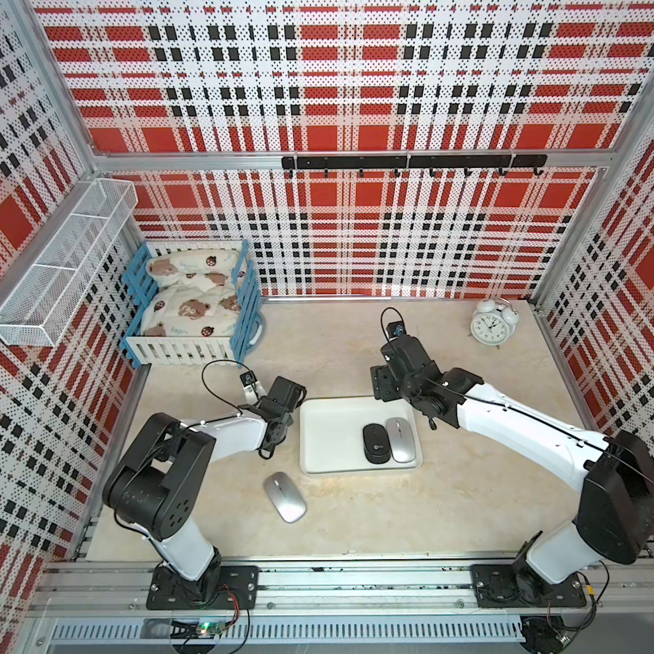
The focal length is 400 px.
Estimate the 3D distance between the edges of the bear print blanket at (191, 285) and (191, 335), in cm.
17.7
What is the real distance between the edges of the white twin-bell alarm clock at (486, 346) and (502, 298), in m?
0.139
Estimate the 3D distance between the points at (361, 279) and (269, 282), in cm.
29.2
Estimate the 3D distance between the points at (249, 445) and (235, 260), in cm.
57.6
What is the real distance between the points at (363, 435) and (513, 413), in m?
0.452
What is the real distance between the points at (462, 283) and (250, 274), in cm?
64.7
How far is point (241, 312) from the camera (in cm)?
108.0
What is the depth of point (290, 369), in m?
1.083
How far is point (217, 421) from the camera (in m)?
0.581
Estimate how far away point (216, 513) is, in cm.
84.6
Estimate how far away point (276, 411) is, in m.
0.760
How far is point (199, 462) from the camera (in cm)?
48.2
